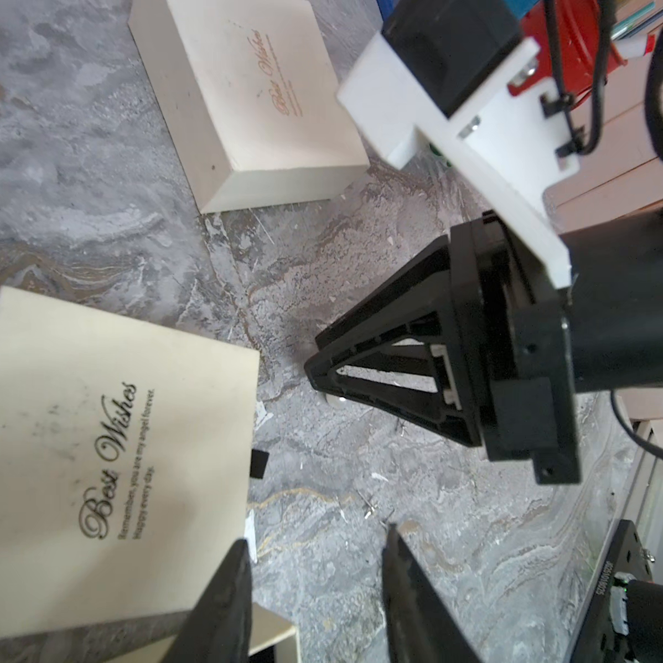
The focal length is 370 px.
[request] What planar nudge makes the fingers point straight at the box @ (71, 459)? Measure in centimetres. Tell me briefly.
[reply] Just 6.6 cm left and 1.6 cm up.
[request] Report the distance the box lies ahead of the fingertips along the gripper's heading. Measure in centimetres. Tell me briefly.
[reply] About 1.3 cm along the axis.
